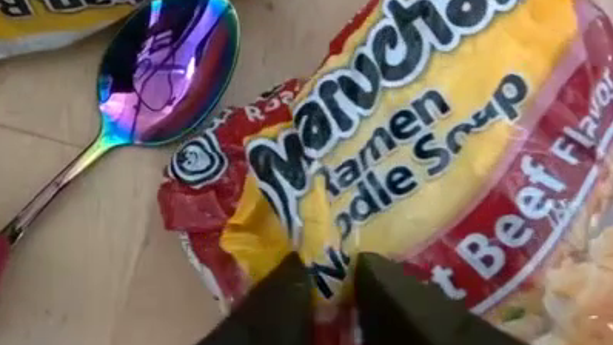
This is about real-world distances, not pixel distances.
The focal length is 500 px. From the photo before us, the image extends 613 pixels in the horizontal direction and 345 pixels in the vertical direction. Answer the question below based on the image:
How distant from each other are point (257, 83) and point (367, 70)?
0.152ft

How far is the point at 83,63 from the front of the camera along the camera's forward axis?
0.124 meters

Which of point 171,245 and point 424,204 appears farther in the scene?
point 171,245

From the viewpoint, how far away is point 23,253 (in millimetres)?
117

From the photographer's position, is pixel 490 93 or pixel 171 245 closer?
pixel 490 93

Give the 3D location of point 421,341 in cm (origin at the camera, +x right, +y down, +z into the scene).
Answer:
(1.6, 2.3, 6.8)

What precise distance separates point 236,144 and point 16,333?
0.072m

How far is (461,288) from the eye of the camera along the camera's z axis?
95 mm

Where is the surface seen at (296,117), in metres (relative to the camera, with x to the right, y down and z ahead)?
(-0.002, -0.010, 0.096)

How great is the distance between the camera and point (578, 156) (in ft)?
0.321

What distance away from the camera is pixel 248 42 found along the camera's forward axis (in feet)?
0.444

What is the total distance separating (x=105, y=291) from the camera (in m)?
0.121

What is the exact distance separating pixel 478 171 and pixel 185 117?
6.8cm

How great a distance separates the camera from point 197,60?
0.117 m

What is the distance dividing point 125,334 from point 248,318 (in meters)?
0.064

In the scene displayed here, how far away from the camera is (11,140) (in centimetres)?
11.9

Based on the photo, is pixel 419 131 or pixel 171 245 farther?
pixel 171 245

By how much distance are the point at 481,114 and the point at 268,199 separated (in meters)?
0.044

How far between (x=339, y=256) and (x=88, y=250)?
66 mm

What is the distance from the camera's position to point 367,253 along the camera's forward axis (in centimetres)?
10.0

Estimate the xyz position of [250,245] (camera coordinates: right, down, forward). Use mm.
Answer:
(-11, 15, 98)
